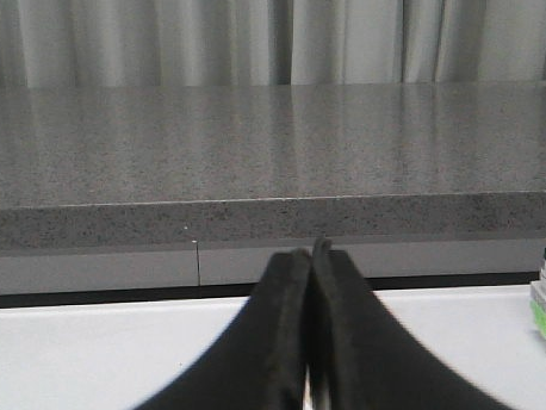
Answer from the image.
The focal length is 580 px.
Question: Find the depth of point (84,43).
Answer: 1107 mm

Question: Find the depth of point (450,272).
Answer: 555 mm

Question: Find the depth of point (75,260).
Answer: 547 mm

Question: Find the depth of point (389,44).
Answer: 1073 mm

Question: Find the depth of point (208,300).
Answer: 558 mm

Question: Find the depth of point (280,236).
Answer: 537 mm

